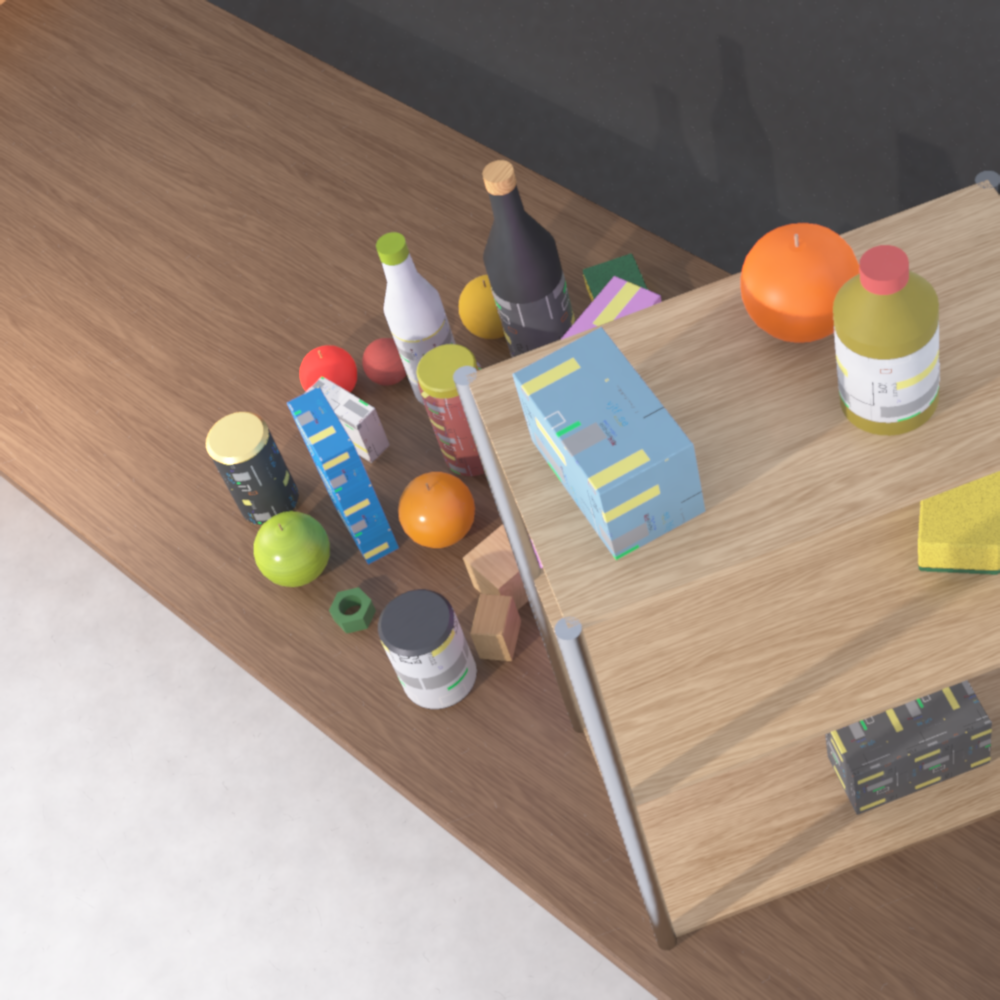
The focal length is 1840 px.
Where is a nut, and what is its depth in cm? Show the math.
Position in the image: (347, 602)
Edge pixels: (337, 593), (367, 626)
Apparent size = √((367 - 337)² + (626 - 593)²) = 45 px
Actual size ≈ 4.7 cm
Distance = focal length × actual size / apparent size = 1840 × 4.7 / 45 = 192.2 cm
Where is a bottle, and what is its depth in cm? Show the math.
Position in the image: (887, 345)
Edge pixels: (835, 340), (938, 340)
Apparent size = 938 - 835 = 103 px
Actual size ≈ 6.4 cm
Distance = focal length × actual size / apparent size = 1840 × 6.4 / 103 = 114.3 cm
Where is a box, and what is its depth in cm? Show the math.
Position in the image: (910, 747)
Edge pixels: (837, 776), (988, 717)
Apparent size = √((988 - 837)² + (776 - 717)²) = 162 px
Actual size ≈ 14.1 cm
Distance = focal length × actual size / apparent size = 1840 × 14.1 / 162 = 160.1 cm
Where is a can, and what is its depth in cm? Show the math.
Position in the image: (252, 467)
Edge pixels: (226, 416), (275, 514)
Apparent size = √((275 - 226)² + (514 - 416)²) = 110 px
Actual size ≈ 12.0 cm
Distance = focal length × actual size / apparent size = 1840 × 12.0 / 110 = 200.7 cm
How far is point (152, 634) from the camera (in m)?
2.720
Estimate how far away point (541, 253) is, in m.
1.845
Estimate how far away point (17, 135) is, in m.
2.424
